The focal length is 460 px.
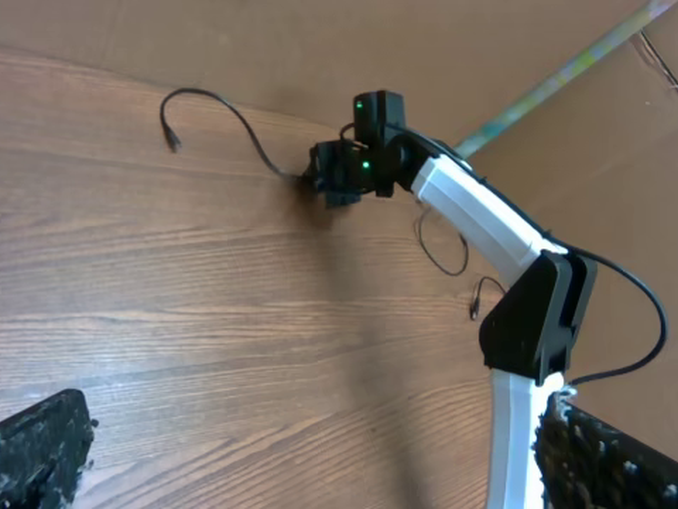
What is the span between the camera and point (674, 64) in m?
0.874

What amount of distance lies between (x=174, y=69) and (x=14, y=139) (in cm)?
26.1

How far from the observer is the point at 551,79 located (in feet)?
3.381

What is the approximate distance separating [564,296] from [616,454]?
408 mm

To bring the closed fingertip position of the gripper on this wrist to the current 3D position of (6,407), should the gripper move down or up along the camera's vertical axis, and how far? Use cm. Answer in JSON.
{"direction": "down", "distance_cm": 10.9}

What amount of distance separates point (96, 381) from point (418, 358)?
1.633 feet

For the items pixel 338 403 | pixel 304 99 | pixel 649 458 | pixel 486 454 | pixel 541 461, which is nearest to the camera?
pixel 649 458

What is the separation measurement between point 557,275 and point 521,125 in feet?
2.558

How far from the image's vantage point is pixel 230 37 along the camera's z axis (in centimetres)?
67.8

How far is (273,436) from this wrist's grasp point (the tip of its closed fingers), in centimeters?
50.6

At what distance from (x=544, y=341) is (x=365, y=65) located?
0.578m

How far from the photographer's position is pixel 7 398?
416 mm

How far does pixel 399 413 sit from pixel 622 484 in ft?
2.158

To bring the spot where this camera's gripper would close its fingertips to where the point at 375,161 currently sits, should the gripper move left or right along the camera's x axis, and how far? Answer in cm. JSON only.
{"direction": "right", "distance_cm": 5.1}

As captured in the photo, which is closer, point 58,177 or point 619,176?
point 58,177

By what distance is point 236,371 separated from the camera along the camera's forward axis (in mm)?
569

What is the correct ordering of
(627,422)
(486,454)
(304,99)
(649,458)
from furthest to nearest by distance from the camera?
(627,422)
(304,99)
(486,454)
(649,458)

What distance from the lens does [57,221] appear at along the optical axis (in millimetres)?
516

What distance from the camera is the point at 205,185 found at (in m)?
0.672

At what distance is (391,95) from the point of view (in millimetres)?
609

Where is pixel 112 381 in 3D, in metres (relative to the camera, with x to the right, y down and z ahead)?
(-0.242, 0.135, 0.476)

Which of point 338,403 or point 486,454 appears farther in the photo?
point 486,454

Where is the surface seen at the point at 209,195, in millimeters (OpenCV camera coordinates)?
(-191, -86, 669)

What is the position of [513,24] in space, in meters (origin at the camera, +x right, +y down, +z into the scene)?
(0.312, -0.411, 0.831)

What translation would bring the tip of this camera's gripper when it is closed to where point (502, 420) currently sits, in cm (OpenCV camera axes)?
(17.2, 13.7, 38.1)

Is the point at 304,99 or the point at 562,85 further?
the point at 562,85

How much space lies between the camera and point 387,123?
0.600 m
